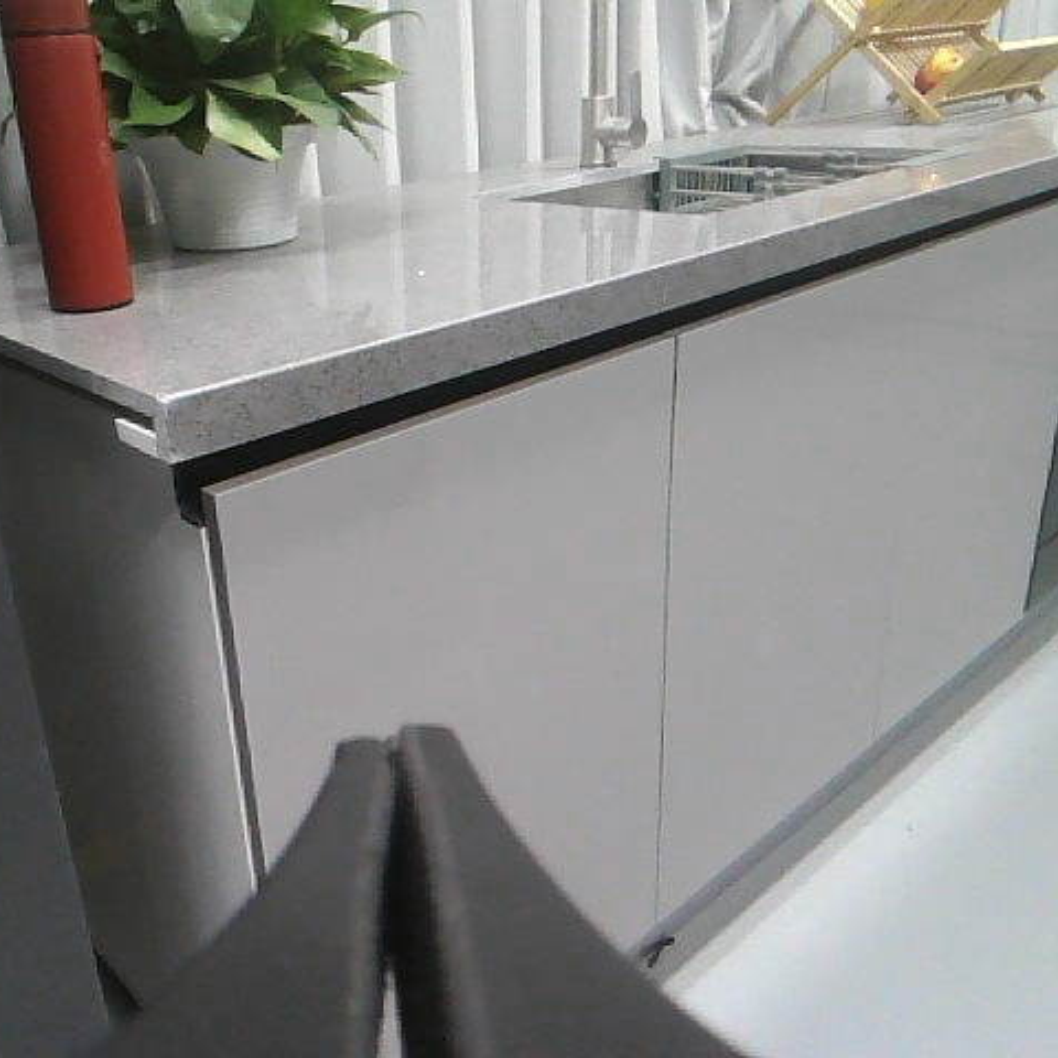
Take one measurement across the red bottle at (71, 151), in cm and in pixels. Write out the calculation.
True size ≈ 6.1 cm
Endpoints: (26, 159), (108, 145)
Size in the image = √((108 - 26)² + (159 - 145)²) = 83 px
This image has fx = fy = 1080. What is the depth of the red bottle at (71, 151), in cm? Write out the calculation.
Depth = focal length × true size / size in the image = 1080 × 6.1 / 83 = 79.4 cm
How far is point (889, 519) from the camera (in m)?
1.33
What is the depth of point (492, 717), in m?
0.91
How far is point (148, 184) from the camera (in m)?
1.15
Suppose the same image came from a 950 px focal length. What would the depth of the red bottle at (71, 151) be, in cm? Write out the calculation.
Depth = focal length × true size / size in the image = 950 × 6.1 / 83 = 69.8 cm
